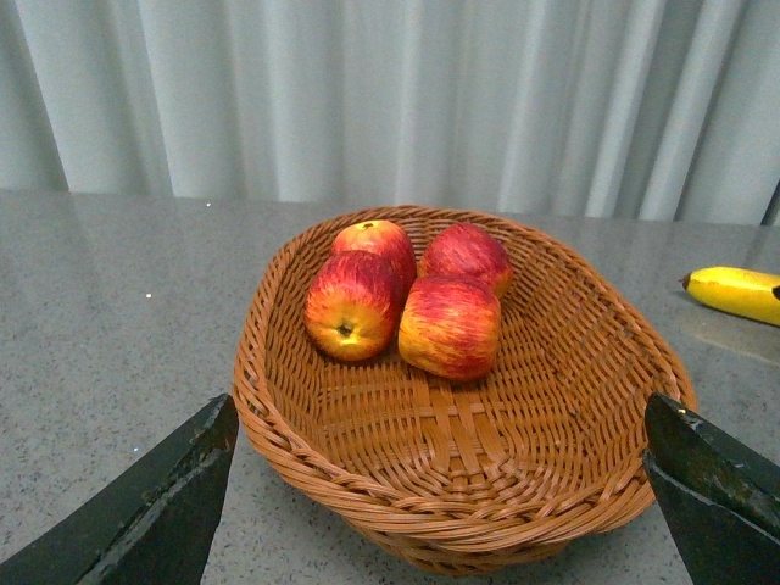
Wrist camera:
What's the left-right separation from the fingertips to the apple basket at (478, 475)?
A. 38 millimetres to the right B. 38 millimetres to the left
A. 38 millimetres to the right
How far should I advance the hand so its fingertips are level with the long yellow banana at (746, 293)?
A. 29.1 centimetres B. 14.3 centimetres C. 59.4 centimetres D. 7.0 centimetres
A. 29.1 centimetres
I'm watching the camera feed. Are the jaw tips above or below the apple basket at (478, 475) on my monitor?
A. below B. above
B. above
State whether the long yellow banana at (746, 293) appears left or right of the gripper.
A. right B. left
A. right
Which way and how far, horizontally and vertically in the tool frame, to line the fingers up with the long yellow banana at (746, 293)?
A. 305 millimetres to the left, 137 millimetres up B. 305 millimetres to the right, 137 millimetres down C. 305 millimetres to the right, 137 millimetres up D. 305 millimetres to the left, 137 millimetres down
B. 305 millimetres to the right, 137 millimetres down
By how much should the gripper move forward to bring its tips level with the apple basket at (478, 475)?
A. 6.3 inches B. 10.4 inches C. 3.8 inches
C. 3.8 inches
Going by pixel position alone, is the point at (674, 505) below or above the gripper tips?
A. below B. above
A. below
